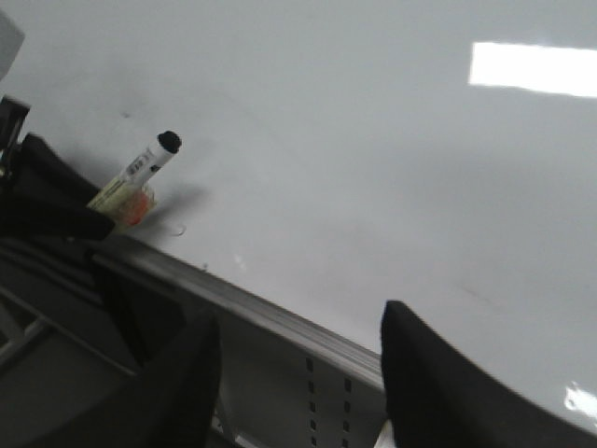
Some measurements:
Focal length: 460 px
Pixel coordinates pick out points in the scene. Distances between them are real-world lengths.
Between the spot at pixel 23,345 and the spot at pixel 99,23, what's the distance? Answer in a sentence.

The vector from the spot at pixel 23,345 to the spot at pixel 99,23 has a length of 115.2 cm.

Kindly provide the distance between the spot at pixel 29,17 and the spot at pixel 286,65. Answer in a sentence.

The direct distance between the spot at pixel 29,17 and the spot at pixel 286,65 works out to 29.7 cm.

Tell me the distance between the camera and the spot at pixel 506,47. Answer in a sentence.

Relative to the camera, the spot at pixel 506,47 sits at a depth of 27.6 cm.

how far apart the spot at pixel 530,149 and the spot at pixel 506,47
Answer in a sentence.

In the real scene, the spot at pixel 530,149 and the spot at pixel 506,47 are separated by 6.5 cm, point to point.

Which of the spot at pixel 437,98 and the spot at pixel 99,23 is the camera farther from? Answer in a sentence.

Comparing the spot at pixel 99,23 and the spot at pixel 437,98, the more distant object is the spot at pixel 99,23.

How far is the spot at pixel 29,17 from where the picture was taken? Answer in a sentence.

The camera is separated from the spot at pixel 29,17 by 45.4 cm.

